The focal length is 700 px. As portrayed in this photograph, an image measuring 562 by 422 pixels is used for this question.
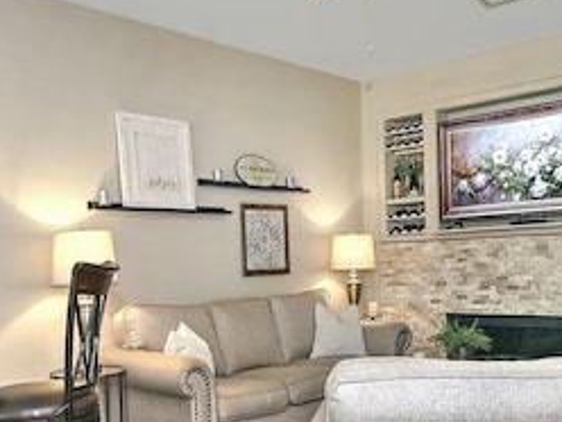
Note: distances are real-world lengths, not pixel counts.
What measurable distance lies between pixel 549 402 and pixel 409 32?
3972mm

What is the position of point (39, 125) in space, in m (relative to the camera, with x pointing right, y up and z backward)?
(-1.43, 0.49, -4.13)

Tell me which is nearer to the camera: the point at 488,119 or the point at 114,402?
the point at 114,402

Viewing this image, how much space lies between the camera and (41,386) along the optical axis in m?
2.26

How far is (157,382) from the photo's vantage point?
146 inches

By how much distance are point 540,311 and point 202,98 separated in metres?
3.03

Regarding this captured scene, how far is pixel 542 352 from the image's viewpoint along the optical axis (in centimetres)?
538

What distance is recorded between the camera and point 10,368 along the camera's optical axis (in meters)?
3.82

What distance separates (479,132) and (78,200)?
3276 millimetres

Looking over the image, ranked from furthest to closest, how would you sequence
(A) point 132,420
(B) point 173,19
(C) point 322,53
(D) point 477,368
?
(C) point 322,53 → (B) point 173,19 → (A) point 132,420 → (D) point 477,368

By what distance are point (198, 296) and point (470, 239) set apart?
234 cm

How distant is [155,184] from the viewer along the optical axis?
469 cm

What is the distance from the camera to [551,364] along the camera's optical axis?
1.77 m

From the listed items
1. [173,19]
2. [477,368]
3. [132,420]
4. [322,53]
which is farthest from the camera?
[322,53]

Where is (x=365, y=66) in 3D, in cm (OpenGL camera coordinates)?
(70, 119, -611)

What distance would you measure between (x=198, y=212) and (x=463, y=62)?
8.49 feet

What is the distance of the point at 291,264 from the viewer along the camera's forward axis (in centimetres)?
576

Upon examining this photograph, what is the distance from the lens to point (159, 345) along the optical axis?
4.18 m

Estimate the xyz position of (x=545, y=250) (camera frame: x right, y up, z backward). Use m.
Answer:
(2.02, -0.33, -5.45)

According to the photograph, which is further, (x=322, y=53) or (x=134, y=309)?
(x=322, y=53)

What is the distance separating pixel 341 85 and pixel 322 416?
4.75m

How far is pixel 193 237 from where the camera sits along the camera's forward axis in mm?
4970

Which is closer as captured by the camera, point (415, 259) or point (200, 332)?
point (200, 332)
